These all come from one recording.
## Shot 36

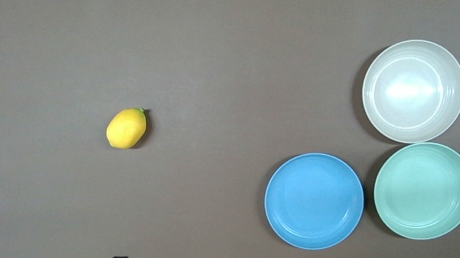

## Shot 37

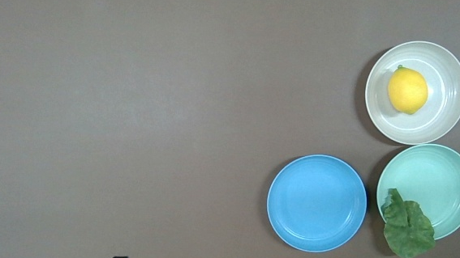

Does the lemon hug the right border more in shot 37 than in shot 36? yes
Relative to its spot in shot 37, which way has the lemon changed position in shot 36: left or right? left
